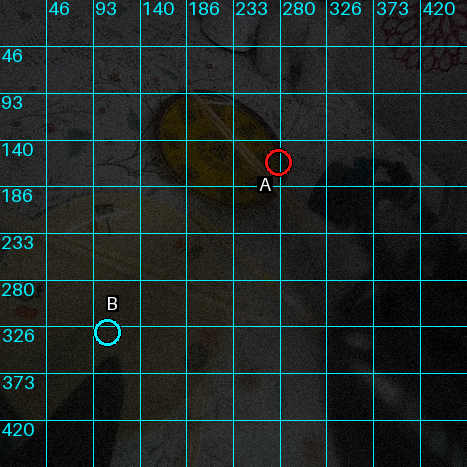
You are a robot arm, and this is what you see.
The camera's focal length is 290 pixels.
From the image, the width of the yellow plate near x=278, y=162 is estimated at 14.9 centimetres.
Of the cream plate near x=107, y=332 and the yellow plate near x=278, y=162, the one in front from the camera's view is the cream plate.
